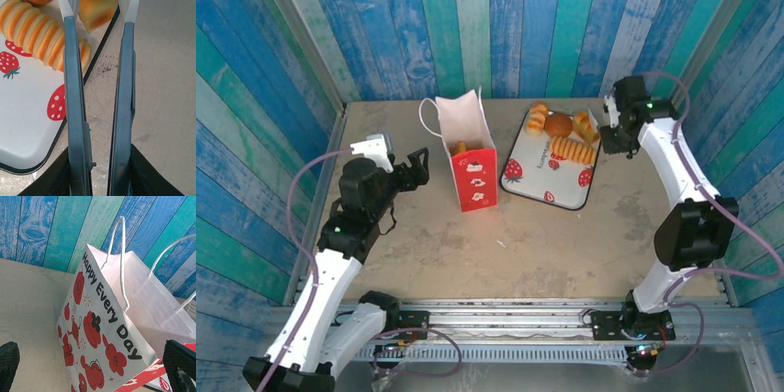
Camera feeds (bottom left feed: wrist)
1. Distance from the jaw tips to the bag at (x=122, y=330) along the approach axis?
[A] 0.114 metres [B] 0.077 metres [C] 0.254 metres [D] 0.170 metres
B
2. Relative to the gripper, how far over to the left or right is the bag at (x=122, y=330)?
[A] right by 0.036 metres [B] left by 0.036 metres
A
